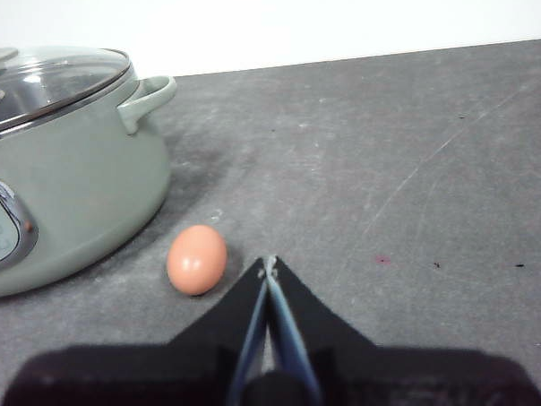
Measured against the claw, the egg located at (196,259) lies left.
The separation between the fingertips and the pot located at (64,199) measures 21.6 cm.
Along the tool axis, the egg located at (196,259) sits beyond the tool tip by 13.0 cm.
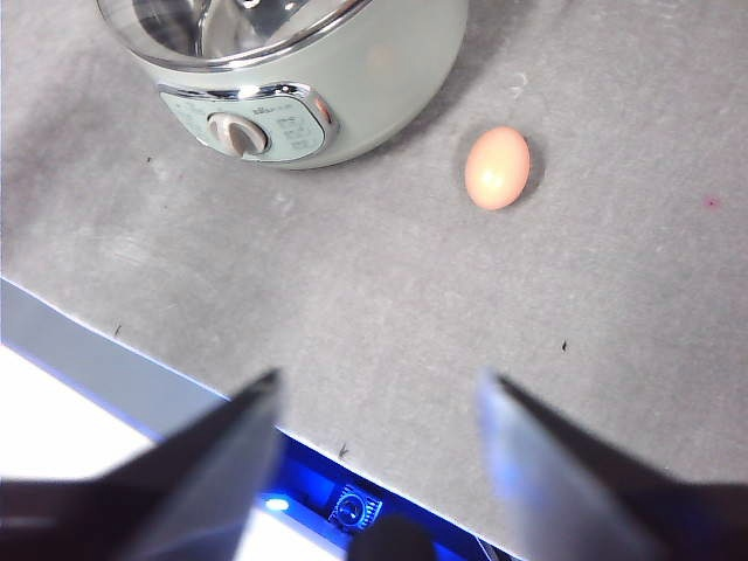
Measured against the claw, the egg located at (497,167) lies right.
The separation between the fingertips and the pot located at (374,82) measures 25.7 cm.
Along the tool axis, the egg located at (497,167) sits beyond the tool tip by 23.8 cm.
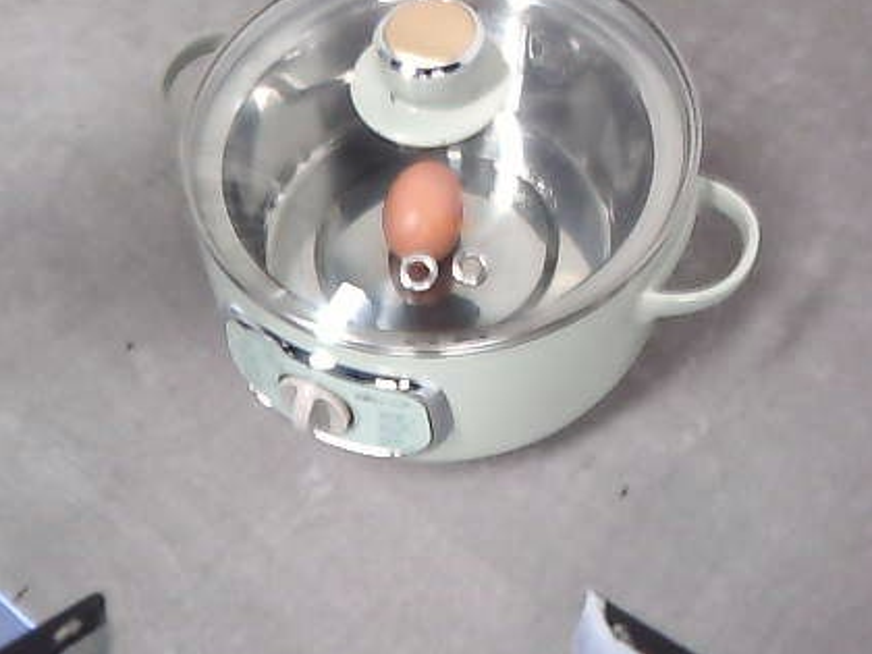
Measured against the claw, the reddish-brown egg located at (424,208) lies right.
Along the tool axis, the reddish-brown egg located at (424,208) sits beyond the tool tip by 34.4 cm.
